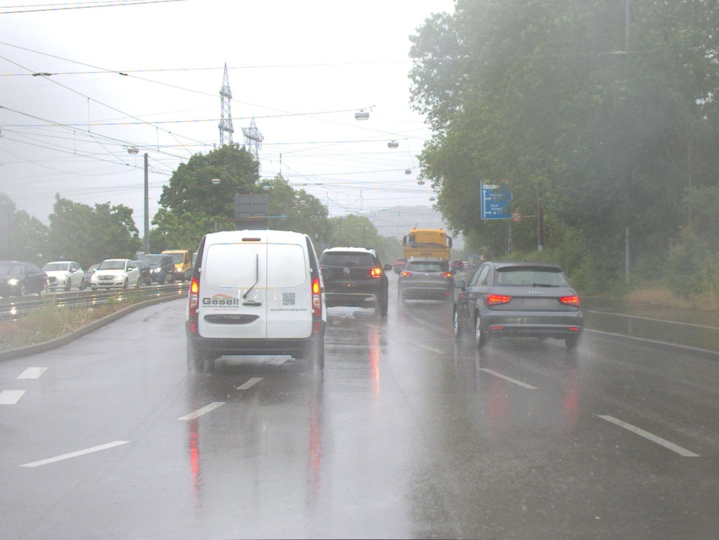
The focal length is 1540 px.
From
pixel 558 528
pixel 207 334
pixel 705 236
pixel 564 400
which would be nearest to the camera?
pixel 558 528

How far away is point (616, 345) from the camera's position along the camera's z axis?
23238mm

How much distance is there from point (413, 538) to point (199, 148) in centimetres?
1064

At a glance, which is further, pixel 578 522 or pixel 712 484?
pixel 712 484

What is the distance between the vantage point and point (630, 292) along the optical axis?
4593 cm

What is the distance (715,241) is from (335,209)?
2169cm

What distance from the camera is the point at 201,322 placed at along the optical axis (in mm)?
18454

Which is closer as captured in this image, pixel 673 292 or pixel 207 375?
pixel 207 375

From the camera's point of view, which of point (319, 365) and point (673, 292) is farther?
point (673, 292)

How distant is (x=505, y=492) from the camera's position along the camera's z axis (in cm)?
993

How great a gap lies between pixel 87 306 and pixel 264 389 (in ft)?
38.2

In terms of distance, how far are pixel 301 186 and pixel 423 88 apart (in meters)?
60.6

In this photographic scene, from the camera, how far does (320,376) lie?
60.1 ft

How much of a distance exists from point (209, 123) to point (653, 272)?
27651 millimetres

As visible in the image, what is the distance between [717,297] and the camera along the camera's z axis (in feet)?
118

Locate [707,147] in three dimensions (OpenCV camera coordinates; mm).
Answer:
(9883, -3456, 43806)

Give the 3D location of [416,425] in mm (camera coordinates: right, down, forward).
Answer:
(502, 1353, 13513)

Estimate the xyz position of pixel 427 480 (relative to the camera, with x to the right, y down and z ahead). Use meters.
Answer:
(0.45, 1.40, 10.34)

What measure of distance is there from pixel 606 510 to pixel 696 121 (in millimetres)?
34223

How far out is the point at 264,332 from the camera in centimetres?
1840

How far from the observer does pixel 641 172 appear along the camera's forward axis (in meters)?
44.0

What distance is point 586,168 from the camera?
49.7 meters

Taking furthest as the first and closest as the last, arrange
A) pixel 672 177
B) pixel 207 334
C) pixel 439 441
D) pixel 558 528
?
pixel 672 177, pixel 207 334, pixel 439 441, pixel 558 528
